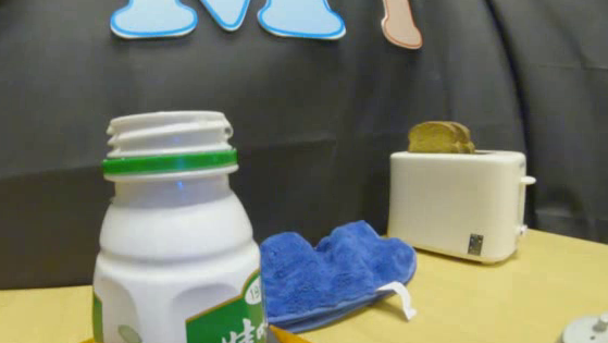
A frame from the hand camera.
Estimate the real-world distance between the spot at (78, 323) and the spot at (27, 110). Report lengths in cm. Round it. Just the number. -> 31
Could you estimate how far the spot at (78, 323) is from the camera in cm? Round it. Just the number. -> 30
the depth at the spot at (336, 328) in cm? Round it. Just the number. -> 34
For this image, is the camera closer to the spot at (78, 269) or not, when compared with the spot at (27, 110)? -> No.
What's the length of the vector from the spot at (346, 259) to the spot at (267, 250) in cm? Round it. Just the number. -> 11
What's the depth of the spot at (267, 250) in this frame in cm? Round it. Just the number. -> 47
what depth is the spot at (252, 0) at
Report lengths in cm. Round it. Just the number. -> 48
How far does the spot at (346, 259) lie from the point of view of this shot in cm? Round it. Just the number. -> 43
